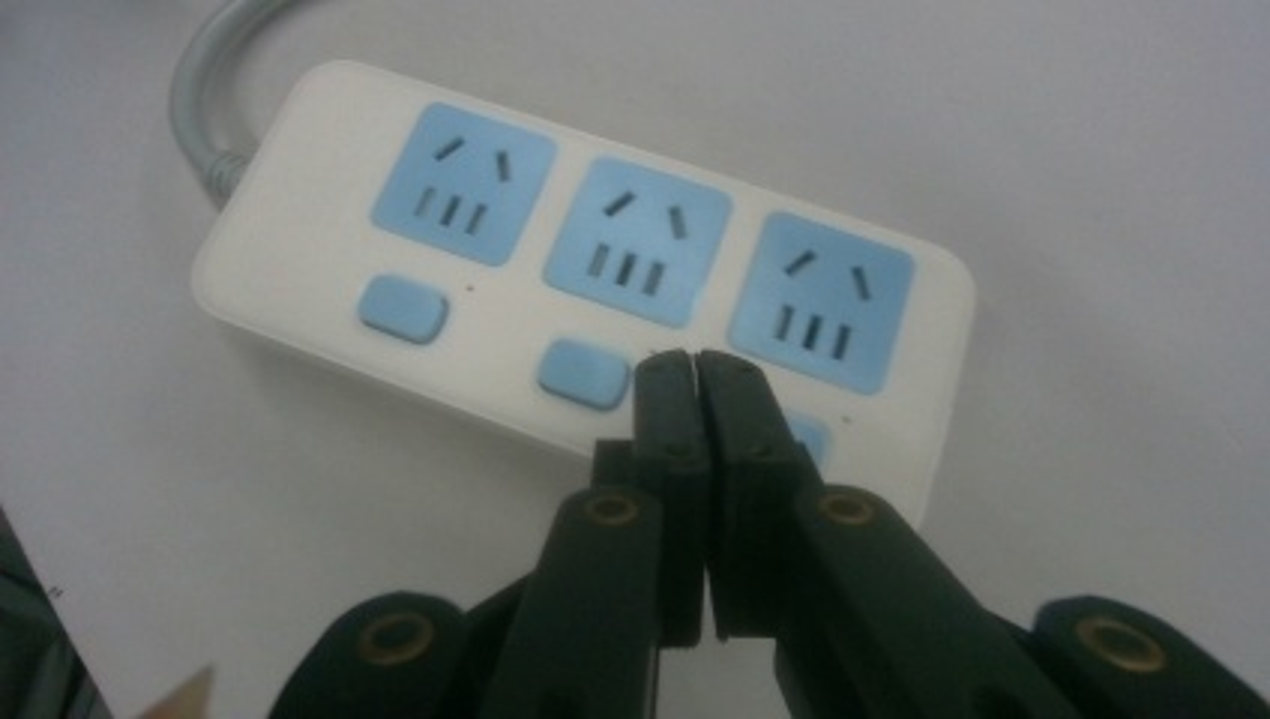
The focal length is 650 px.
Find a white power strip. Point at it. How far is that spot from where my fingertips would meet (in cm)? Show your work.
Where the fingertips would meet: pixel (685, 397), depth ≈ 11.2 cm
White power strip: pixel (468, 250), depth ≈ 14.3 cm
Ahead = object depth - fingertip depth = 14.3 - 11.2 = 3.1 cm
Right of the fingertips ≈ -4.5 cm
Down from the fingertips ≈ -3.0 cm
Straight-line distance = √(ahead² + right² + down²) = √(3.1² + (-4.5)² + (-3.0)²) = 6.2 cm
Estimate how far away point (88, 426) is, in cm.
16.2
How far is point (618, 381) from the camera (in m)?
0.134
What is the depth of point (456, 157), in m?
0.149
